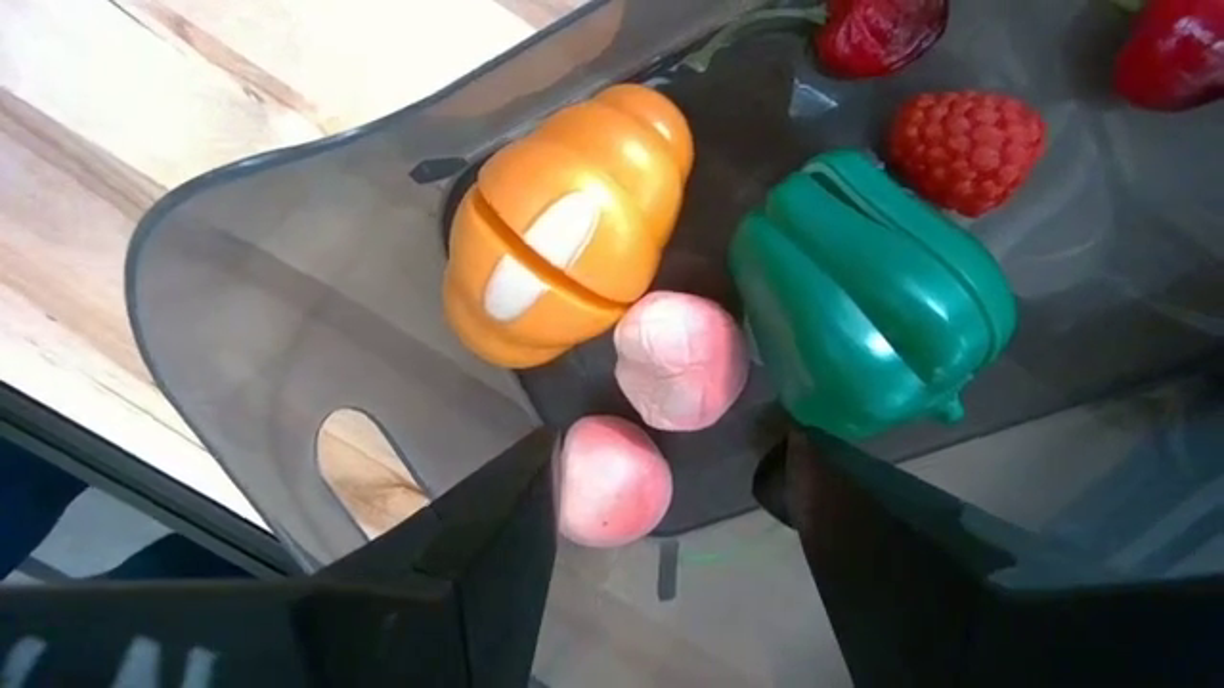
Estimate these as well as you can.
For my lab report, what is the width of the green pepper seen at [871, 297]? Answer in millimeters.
51 millimeters
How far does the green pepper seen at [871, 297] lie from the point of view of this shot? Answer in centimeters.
10.8 centimeters
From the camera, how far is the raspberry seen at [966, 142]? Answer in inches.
4.6 inches
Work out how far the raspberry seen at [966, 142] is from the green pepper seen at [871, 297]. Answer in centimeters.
3.8 centimeters
